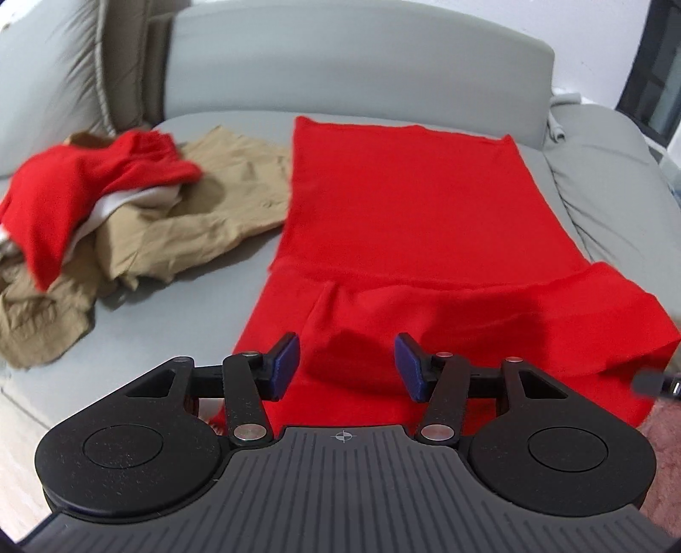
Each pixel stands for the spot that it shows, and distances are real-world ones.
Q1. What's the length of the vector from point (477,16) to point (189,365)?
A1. Close to 0.84 metres.

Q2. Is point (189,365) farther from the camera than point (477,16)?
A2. no

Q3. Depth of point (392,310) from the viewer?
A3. Estimated at 0.25 metres.

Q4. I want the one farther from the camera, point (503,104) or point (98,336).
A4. I think point (503,104).

